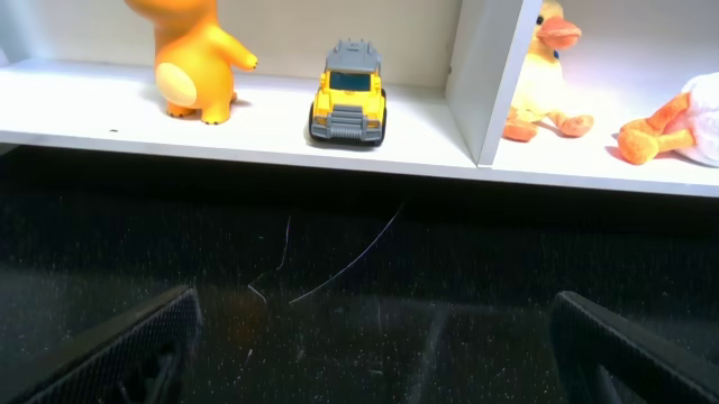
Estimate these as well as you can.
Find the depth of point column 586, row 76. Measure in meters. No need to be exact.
Approximately 0.39 m
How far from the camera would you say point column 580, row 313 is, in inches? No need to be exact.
Approximately 3 in
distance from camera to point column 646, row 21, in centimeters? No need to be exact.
Approximately 36 cm
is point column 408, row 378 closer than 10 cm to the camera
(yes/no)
No
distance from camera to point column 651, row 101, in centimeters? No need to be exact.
Approximately 40 cm
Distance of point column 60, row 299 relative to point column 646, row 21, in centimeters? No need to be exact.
Approximately 58 cm
